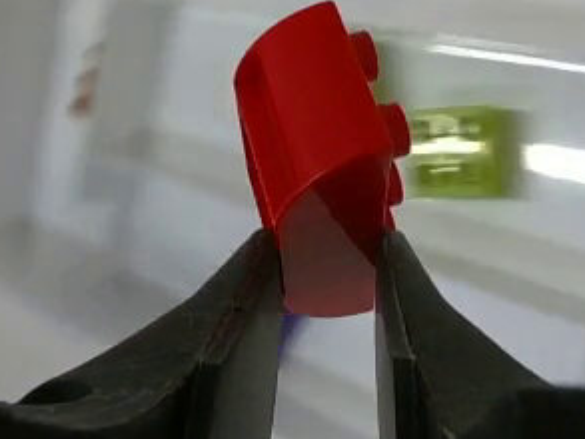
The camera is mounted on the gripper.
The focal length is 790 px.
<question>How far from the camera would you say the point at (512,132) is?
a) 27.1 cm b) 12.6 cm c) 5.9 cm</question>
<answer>a</answer>
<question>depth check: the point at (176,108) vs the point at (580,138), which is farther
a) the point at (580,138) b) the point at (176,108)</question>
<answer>b</answer>
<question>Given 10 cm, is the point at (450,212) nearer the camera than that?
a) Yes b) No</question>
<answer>b</answer>
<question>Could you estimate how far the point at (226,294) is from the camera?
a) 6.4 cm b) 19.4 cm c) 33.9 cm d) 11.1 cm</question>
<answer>d</answer>
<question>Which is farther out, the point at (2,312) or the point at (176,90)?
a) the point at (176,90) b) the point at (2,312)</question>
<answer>b</answer>
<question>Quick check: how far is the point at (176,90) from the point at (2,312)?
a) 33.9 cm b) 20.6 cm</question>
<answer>b</answer>
